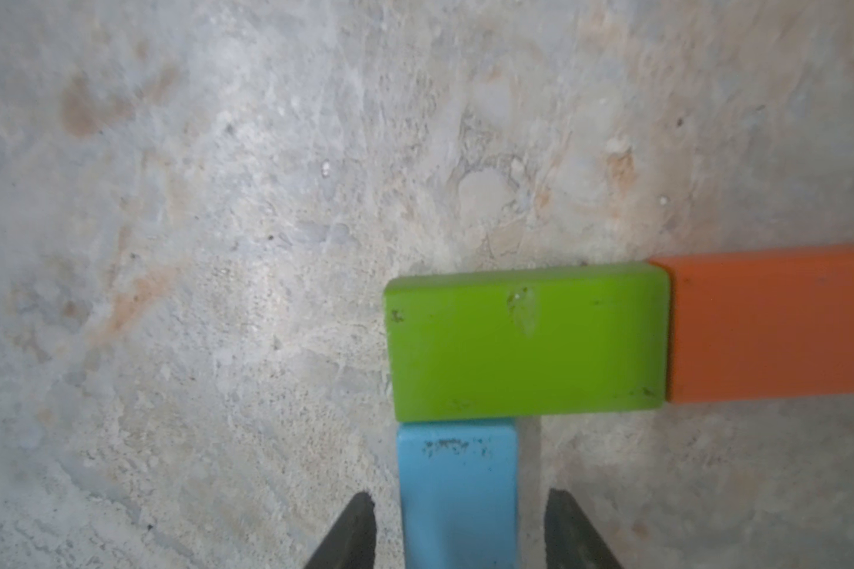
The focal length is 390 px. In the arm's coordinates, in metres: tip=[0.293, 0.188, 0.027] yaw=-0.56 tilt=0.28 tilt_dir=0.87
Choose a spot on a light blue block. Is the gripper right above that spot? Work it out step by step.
Light blue block: pixel (459, 458)
Going straight down, the gripper lands at: (461, 508)
Gap right in the picture ≈ -0.001 m
Gap up in the picture ≈ 0.013 m
Picture right, in the arm's axes = (cos(yaw), sin(yaw)) = (cos(-0.56), sin(-0.56)) = (0.847, -0.531)
Picture up, in the arm's axes = (-sin(yaw), cos(yaw)) = (0.531, 0.847)
Move = gap right × picture right + gap up × picture up = -0.001 × (0.847, -0.531) + 0.013 × (0.531, 0.847) = (0.006, 0.012) m
New position = tip + move = (0.293, 0.188) + (0.006, 0.012) = (0.299, 0.200) m
Length of the move = √(0.006² + 0.012²) = 0.013 m
Lined up (within 0.02 m)? 0.013 < 0.02, so yes
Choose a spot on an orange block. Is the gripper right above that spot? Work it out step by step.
Orange block: pixel (815, 325)
Going straight down, the gripper lands at: (461, 508)
Gap right in the picture ≈ 0.076 m
Gap up in the picture ≈ 0.045 m
Picture right, in the arm's axes = (cos(yaw), sin(yaw)) = (cos(-0.56), sin(-0.56)) = (0.847, -0.531)
Picture up, in the arm's axes = (-sin(yaw), cos(yaw)) = (0.531, 0.847)
Move = gap right × picture right + gap up × picture up = 0.076 × (0.847, -0.531) + 0.045 × (0.531, 0.847) = (0.088, -0.002) m
New position = tip + move = (0.293, 0.188) + (0.088, -0.002) = (0.381, 0.186) m
Length of the move = √(0.088² + (-0.002)²) = 0.088 m
Lined up (within 0.02 m)? 0.088 ≥ 0.02, so no
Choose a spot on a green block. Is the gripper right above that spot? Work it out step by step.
Green block: pixel (525, 343)
Going straight down, the gripper lands at: (461, 508)
Gap right in the picture ≈ 0.014 m
Gap up in the picture ≈ 0.040 m
Picture right, in the arm's axes = (cos(yaw), sin(yaw)) = (cos(-0.56), sin(-0.56)) = (0.847, -0.531)
Picture up, in the arm's axes = (-sin(yaw), cos(yaw)) = (0.531, 0.847)
Move = gap right × picture right + gap up × picture up = 0.014 × (0.847, -0.531) + 0.040 × (0.531, 0.847) = (0.033, 0.026) m
New position = tip + move = (0.293, 0.188) + (0.033, 0.026) = (0.326, 0.214) m
Length of the move = √(0.033² + 0.026²) = 0.042 m
Lined up (within 0.02 m)? 0.042 ≥ 0.02, so no
